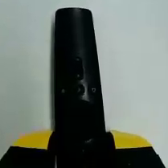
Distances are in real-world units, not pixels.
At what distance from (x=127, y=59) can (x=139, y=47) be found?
2.0cm

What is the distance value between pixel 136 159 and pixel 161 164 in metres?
0.013

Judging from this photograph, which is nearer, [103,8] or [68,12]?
[68,12]

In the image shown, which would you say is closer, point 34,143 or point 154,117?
point 34,143

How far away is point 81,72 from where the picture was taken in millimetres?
136

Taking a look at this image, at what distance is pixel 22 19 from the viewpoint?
0.170 m

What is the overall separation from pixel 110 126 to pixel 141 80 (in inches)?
1.97

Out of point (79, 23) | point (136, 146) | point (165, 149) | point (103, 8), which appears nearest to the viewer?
point (136, 146)

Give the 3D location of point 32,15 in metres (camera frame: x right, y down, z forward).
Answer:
(-0.058, -0.075, 0.172)

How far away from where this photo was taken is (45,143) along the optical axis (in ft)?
0.308

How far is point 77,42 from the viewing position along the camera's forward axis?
0.143 metres

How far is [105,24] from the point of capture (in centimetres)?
16.7

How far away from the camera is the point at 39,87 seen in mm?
147

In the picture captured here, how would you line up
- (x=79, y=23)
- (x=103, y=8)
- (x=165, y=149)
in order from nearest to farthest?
(x=165, y=149) < (x=79, y=23) < (x=103, y=8)

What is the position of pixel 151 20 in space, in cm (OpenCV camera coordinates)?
(7.7, -6.9, 17.0)

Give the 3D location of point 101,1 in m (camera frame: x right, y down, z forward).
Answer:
(0.021, -0.094, 0.178)

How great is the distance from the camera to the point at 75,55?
0.459ft

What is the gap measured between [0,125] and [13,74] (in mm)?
50

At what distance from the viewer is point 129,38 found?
0.162 metres

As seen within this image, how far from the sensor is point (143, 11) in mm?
174

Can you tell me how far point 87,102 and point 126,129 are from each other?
1.62 inches

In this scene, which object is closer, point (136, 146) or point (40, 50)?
point (136, 146)

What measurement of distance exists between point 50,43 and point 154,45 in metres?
0.104
